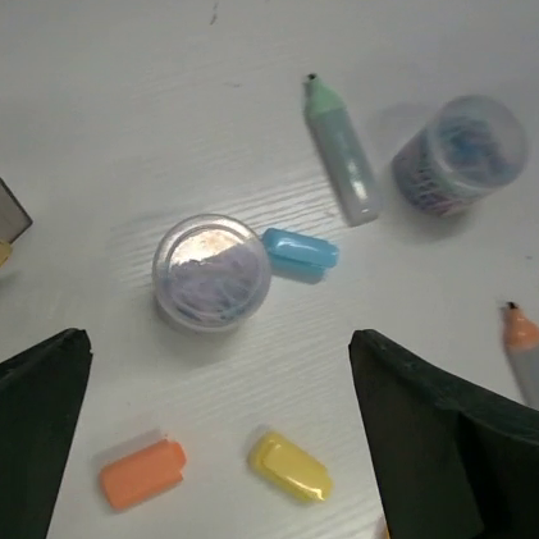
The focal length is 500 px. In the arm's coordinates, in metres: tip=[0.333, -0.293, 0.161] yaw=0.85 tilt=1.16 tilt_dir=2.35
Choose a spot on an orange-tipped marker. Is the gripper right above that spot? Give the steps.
Orange-tipped marker: at (534, 355)
Going straight down, the gripper lands at: (188, 378)
Offset right in the picture ≈ 0.218 m
Offset up in the picture ≈ 0.014 m
Picture right, in the arm's axes = (cos(yaw), sin(yaw)) = (cos(0.85), sin(0.85)) = (0.660, 0.751)
Picture up, in the arm's axes = (-sin(yaw), cos(yaw)) = (-0.751, 0.660)
Move = offset right × picture right + offset up × picture up = 0.218 × (0.660, 0.751) + 0.014 × (-0.751, 0.660) = (0.133, 0.173) m
New position = tip + move = (0.333, -0.293) + (0.133, 0.173) = (0.466, -0.120) m
Distance to move = √(0.133² + 0.173²) = 0.218 m
Lined up (within 0.02 m)? 0.218 ≥ 0.02, so no
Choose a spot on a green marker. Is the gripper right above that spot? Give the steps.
Green marker: at (341, 150)
Going straight down, the gripper lands at: (188, 378)
Offset right in the picture ≈ 0.094 m
Offset up in the picture ≈ 0.143 m
Picture right, in the arm's axes = (cos(yaw), sin(yaw)) = (cos(0.85), sin(0.85)) = (0.660, 0.751)
Picture up, in the arm's axes = (-sin(yaw), cos(yaw)) = (-0.751, 0.660)
Move = offset right × picture right + offset up × picture up = 0.094 × (0.660, 0.751) + 0.143 × (-0.751, 0.660) = (-0.045, 0.165) m
New position = tip + move = (0.333, -0.293) + (-0.045, 0.165) = (0.288, -0.128) m
Distance to move = √((-0.045)² + 0.165²) = 0.171 m
Lined up (within 0.02 m)? 0.171 ≥ 0.02, so no
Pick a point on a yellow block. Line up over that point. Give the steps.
Yellow block: at (289, 466)
Going straight down, the gripper lands at: (188, 378)
Offset right in the picture ≈ 0.055 m
Offset up in the picture ≈ -0.047 m
Picture right, in the arm's axes = (cos(yaw), sin(yaw)) = (cos(0.85), sin(0.85)) = (0.660, 0.751)
Picture up, in the arm's axes = (-sin(yaw), cos(yaw)) = (-0.751, 0.660)
Move = offset right × picture right + offset up × picture up = 0.055 × (0.660, 0.751) + (-0.047) × (-0.751, 0.660) = (0.072, 0.010) m
New position = tip + move = (0.333, -0.293) + (0.072, 0.010) = (0.405, -0.283) m
Distance to move = √(0.072² + 0.010²) = 0.073 m
Already lined up (within 0.02 m)? 0.073 ≥ 0.02, so no
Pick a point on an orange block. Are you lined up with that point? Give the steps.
Orange block: at (142, 473)
Going straight down, the gripper lands at: (188, 378)
Offset right in the picture ≈ -0.024 m
Offset up in the picture ≈ -0.049 m
Picture right, in the arm's axes = (cos(yaw), sin(yaw)) = (cos(0.85), sin(0.85)) = (0.660, 0.751)
Picture up, in the arm's axes = (-sin(yaw), cos(yaw)) = (-0.751, 0.660)
Move = offset right × picture right + offset up × picture up = -0.024 × (0.660, 0.751) + (-0.049) × (-0.751, 0.660) = (0.021, -0.050) m
New position = tip + move = (0.333, -0.293) + (0.021, -0.050) = (0.354, -0.343) m
Distance to move = √(0.021² + (-0.050)²) = 0.054 m
Lined up (within 0.02 m)? 0.054 ≥ 0.02, so no
